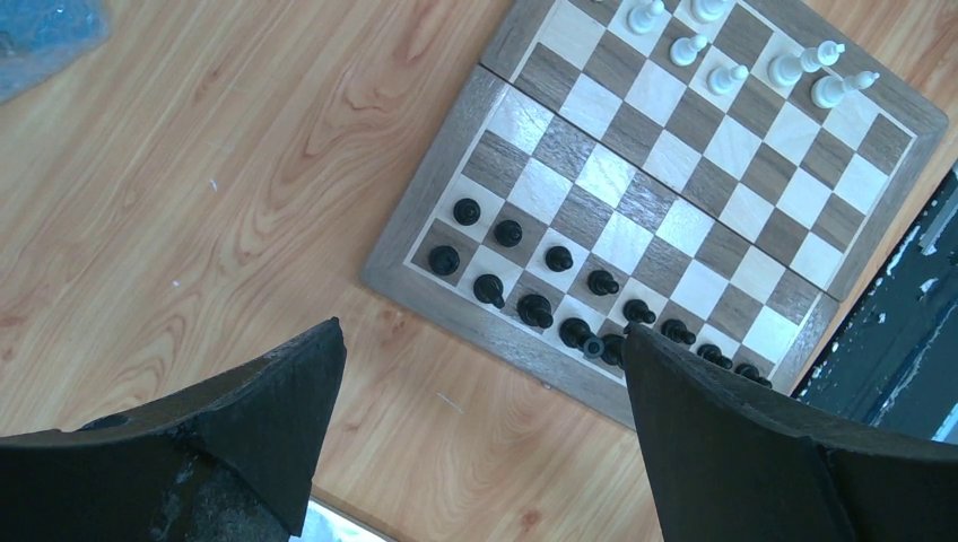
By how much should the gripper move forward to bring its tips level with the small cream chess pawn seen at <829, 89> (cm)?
20.1cm.
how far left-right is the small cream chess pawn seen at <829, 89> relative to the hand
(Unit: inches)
From here, 8.4in to the right.
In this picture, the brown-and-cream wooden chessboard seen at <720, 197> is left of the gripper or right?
From what I can see, right.
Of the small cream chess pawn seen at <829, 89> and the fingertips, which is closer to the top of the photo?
The small cream chess pawn seen at <829, 89> is closer to the top edge than the fingertips.
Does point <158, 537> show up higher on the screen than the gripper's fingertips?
No.
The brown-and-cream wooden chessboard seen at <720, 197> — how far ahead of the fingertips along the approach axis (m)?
It's 0.153m.
